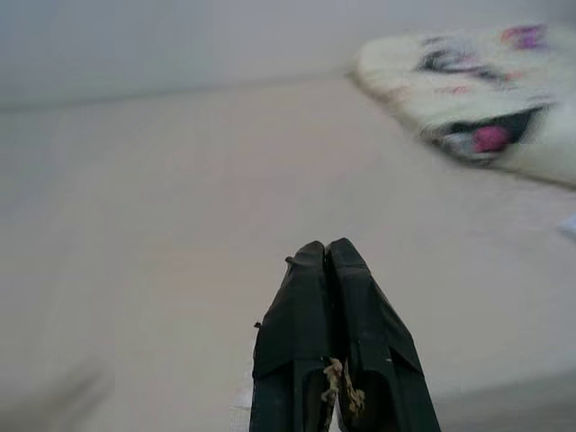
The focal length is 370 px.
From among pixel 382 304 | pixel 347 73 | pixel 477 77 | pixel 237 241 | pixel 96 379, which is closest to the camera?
pixel 382 304

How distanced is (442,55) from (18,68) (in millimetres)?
1049

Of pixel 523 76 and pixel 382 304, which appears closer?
pixel 382 304

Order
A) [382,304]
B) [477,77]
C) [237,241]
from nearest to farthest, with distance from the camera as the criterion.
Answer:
[382,304] < [237,241] < [477,77]

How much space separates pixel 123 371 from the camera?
0.39m

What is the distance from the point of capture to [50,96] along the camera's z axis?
943mm

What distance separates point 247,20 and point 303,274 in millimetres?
954

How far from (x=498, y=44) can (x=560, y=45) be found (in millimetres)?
146

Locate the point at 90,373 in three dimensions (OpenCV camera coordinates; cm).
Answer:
(-21.5, 17.4, 39.0)

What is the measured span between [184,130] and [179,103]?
135 mm

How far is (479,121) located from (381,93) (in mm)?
289

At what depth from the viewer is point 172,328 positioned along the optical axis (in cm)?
42.5

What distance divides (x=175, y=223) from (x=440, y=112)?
1.704 feet

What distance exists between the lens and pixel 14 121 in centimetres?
88.3

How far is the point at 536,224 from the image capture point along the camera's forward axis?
528 mm

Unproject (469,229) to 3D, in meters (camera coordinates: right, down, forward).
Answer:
(0.261, 0.025, 0.528)

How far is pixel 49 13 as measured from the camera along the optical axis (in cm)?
84.0

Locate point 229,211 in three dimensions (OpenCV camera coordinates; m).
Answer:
(-0.096, -0.001, 0.580)

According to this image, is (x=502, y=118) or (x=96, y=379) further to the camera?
(x=502, y=118)

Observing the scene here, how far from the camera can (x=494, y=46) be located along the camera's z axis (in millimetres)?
932

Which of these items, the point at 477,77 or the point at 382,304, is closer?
the point at 382,304

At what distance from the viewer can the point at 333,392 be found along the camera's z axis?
6.6 centimetres

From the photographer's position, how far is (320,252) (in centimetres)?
9.5
